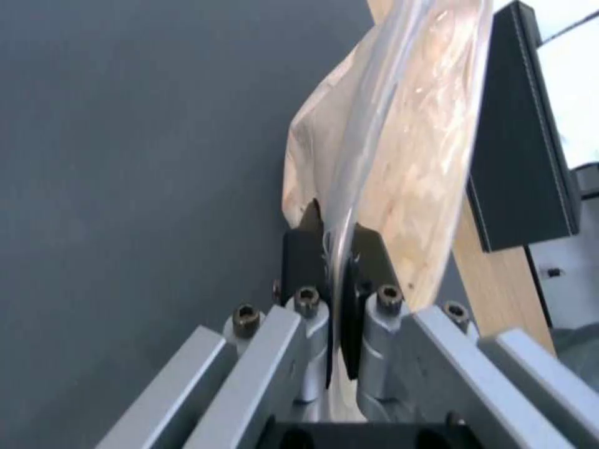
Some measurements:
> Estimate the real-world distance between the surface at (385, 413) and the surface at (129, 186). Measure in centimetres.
11.8
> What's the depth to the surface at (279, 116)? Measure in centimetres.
18.7
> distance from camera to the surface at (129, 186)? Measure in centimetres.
12.5
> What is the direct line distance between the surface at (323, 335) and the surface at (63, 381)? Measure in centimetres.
8.9
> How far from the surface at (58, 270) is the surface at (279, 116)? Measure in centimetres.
12.6
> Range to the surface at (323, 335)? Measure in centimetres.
9.8
